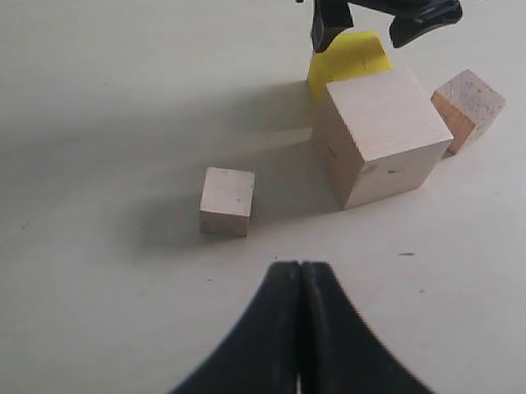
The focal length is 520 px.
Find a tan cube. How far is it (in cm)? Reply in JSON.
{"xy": [380, 137], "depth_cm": 40.2}
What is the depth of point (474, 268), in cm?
44.1
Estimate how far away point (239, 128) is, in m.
0.488
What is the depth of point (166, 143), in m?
0.470
